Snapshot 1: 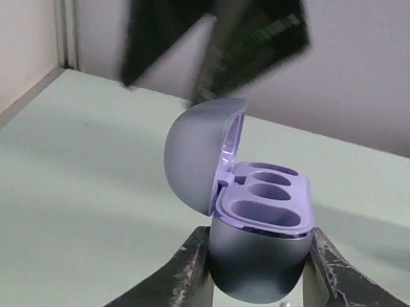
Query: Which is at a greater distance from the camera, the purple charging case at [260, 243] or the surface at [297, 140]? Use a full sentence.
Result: Looking at the purple charging case at [260, 243] and the surface at [297, 140], the one further back is the surface at [297, 140].
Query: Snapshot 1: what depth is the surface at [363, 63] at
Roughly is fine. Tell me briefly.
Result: The surface at [363, 63] sits 76 cm from the camera.
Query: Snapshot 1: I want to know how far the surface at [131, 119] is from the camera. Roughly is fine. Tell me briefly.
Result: The scene depth at the surface at [131, 119] is 75 cm.
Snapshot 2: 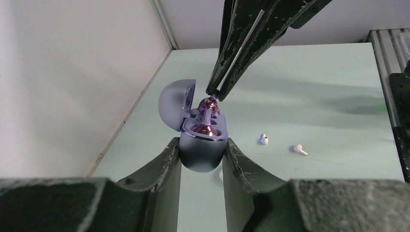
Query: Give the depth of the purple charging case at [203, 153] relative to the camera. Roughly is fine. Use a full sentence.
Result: The purple charging case at [203, 153] sits 12 cm from the camera.
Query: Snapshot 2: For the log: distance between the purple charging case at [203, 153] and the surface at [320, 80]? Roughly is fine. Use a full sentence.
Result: The actual distance between the purple charging case at [203, 153] and the surface at [320, 80] is close to 58 cm.
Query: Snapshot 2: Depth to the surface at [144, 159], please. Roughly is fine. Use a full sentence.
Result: The image puts the surface at [144, 159] at a depth of 56 cm.
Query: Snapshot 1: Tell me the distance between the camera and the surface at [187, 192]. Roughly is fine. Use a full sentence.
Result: Looking through the camera, the surface at [187, 192] is about 12 cm away.
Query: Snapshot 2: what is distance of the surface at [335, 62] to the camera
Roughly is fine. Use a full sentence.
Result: The surface at [335, 62] lies at roughly 61 cm from the camera.
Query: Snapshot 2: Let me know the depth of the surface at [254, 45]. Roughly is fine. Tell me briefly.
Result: The surface at [254, 45] is at a depth of 12 cm.
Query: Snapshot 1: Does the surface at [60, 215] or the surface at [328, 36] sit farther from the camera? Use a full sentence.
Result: Between the surface at [60, 215] and the surface at [328, 36], the greater distance from the camera belongs to the surface at [328, 36].
